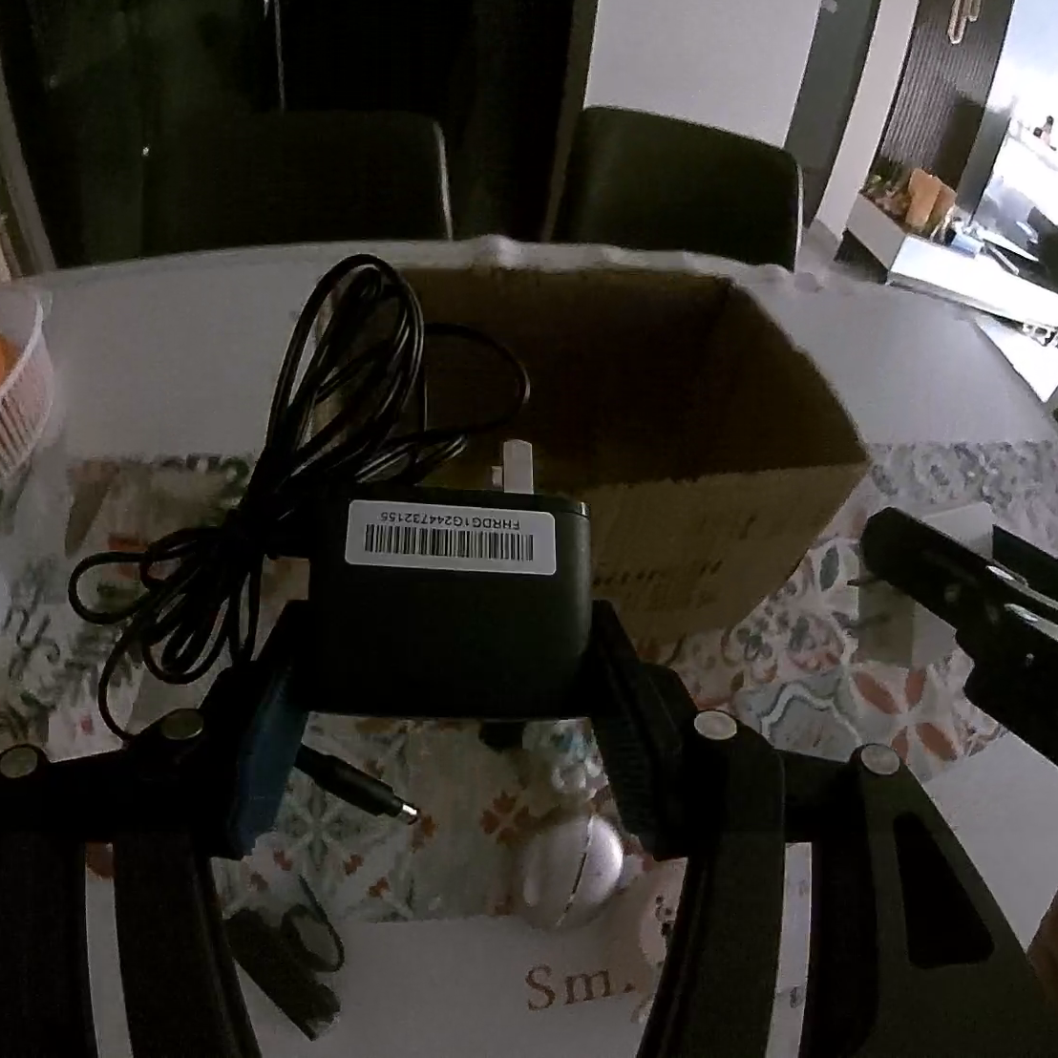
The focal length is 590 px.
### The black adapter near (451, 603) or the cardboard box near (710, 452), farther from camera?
cardboard box

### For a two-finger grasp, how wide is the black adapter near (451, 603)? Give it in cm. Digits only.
5.2

